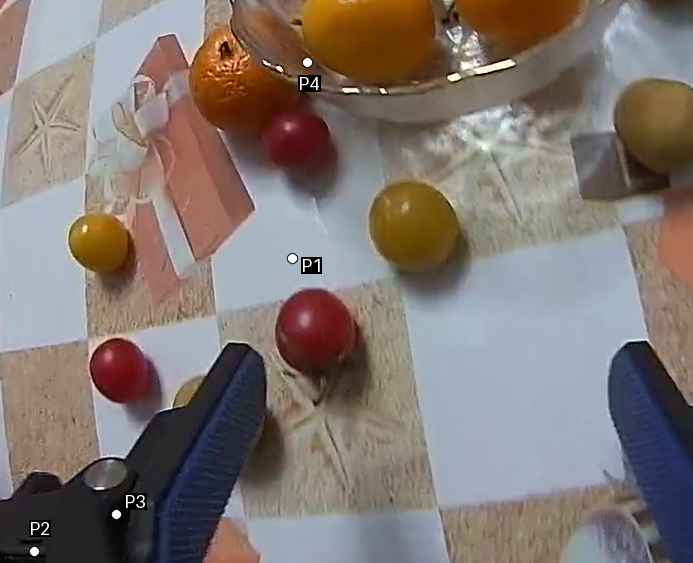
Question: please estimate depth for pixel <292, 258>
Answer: 18.3cm.

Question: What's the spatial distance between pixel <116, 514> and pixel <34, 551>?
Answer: 1.5cm.

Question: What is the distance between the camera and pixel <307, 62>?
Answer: 15.5cm.

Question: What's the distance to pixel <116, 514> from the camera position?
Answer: 7.7cm.

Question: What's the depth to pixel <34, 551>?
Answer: 7.3cm.

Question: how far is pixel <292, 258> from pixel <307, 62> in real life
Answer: 5.9cm.

